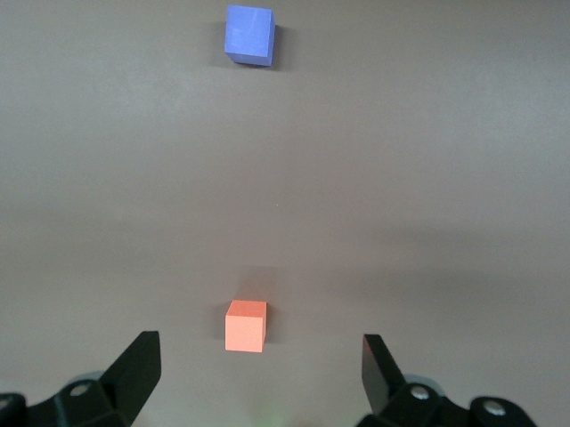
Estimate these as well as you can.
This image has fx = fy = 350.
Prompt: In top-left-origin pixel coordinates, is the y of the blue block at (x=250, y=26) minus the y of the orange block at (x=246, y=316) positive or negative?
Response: Negative.

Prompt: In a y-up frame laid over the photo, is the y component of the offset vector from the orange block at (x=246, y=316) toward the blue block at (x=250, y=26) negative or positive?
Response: Positive.

